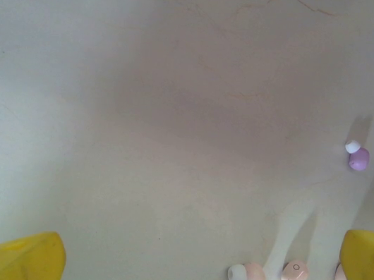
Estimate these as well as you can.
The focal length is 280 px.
[INFO] L/R of the purple bud located at x=358, y=158 w.r.t. gripper: Right
[INFO] the purple bud located at x=358, y=158 camera distance: 243 mm
